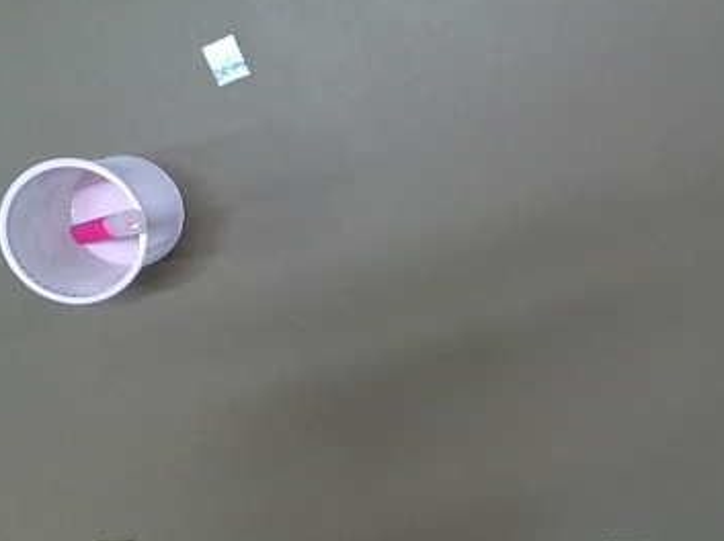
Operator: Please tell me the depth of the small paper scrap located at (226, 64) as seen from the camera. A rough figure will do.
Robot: 57 cm.
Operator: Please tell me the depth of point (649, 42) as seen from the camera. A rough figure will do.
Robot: 55 cm.
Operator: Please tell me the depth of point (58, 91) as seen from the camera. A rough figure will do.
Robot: 58 cm.
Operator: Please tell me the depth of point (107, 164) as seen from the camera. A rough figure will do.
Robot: 52 cm.
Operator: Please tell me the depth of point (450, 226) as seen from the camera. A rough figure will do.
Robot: 58 cm.
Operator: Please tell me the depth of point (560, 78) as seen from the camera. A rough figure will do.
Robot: 56 cm.
